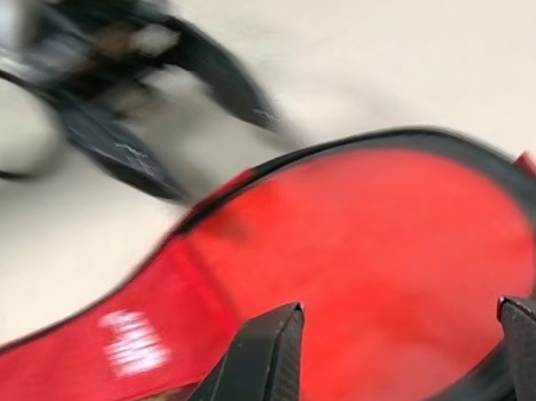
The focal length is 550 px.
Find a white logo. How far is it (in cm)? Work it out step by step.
Location: (135, 351)
Edge pixels: (107, 350), (154, 332)
Size in the image = √((154 - 107)² + (350 - 332)²) = 50 px
Actual size ≈ 2.0 cm
Depth = focal length × actual size / size in the image = 550 × 2.0 / 50 = 22.0 cm
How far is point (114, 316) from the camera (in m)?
0.236
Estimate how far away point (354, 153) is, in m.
0.293
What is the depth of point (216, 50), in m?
0.282
